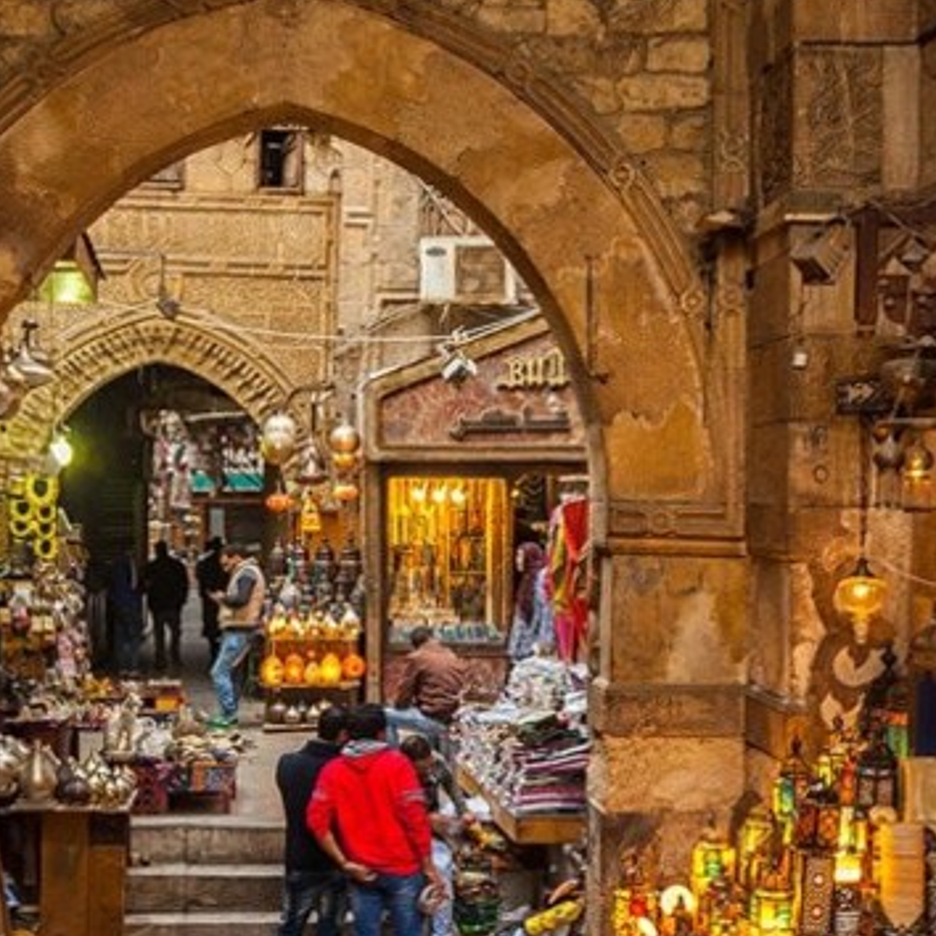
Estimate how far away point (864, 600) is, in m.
6.426
